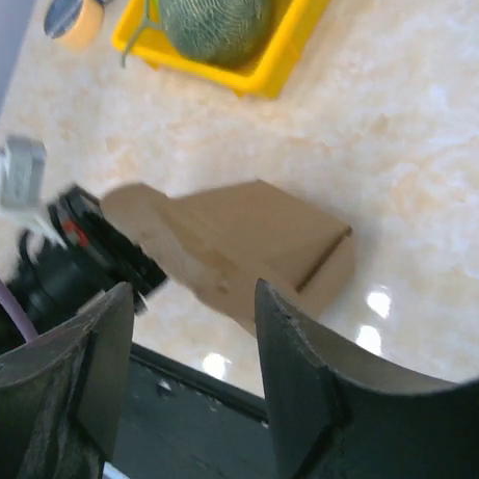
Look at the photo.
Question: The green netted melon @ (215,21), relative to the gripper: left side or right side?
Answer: Hmm, right.

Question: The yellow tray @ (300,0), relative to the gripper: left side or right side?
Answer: Hmm, right.

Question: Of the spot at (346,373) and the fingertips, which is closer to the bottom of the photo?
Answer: The spot at (346,373) is nearer the bottom of the photo than the fingertips.

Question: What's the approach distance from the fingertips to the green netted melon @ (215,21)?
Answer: 327 millimeters ahead.

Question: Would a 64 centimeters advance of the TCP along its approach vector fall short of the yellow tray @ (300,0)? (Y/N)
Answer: N

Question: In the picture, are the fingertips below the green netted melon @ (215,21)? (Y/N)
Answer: Y.

